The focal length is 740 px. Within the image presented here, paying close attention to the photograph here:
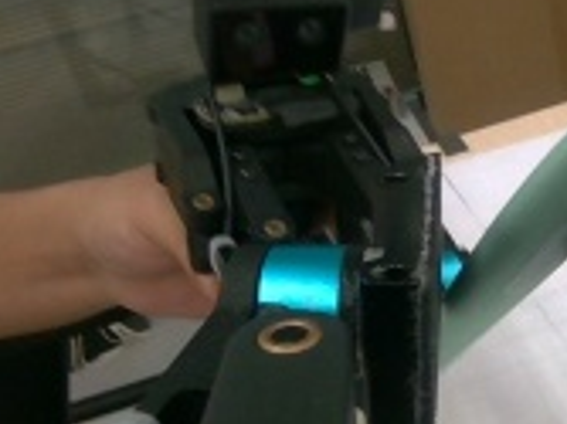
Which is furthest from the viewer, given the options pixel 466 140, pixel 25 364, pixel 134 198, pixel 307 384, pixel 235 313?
pixel 466 140

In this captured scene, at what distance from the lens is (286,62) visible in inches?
9.21

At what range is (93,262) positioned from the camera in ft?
1.05

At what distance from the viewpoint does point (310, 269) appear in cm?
8.4

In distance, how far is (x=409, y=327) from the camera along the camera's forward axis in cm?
7.8

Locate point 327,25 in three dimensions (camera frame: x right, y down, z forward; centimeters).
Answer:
(1.4, -5.7, 22.7)

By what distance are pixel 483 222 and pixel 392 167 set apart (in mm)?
258

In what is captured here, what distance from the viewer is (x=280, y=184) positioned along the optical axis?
230 mm

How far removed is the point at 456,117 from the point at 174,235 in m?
1.73

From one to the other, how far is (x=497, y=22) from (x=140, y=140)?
1.36 m

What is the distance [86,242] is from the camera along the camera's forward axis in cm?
31.4

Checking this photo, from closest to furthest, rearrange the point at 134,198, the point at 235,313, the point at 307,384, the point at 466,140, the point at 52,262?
the point at 307,384 < the point at 235,313 < the point at 134,198 < the point at 52,262 < the point at 466,140

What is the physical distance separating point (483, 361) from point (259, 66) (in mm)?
187

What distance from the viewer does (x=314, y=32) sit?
0.745 feet

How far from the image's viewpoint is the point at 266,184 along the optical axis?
208 millimetres

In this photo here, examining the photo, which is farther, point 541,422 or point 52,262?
point 52,262

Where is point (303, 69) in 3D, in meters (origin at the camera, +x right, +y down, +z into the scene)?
(0.007, -0.045, 0.238)

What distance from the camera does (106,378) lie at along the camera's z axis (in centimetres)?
165.8

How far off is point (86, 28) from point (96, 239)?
2.36 m

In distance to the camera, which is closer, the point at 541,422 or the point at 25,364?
the point at 541,422

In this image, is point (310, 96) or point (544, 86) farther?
point (544, 86)

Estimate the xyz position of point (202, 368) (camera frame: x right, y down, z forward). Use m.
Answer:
(-0.008, 0.016, 0.080)
